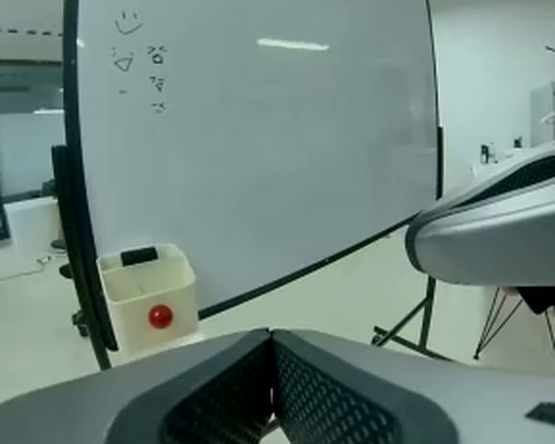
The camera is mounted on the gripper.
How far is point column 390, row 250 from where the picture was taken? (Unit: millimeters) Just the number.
2817
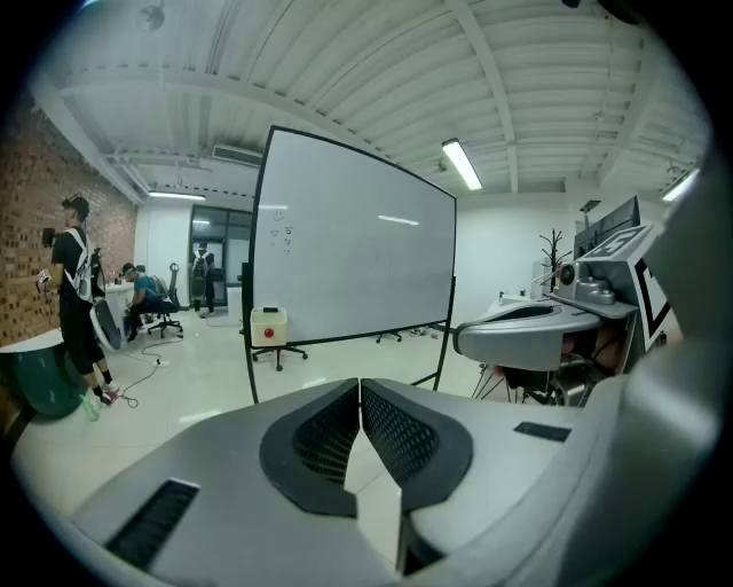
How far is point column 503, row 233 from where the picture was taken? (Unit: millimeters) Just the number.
2589
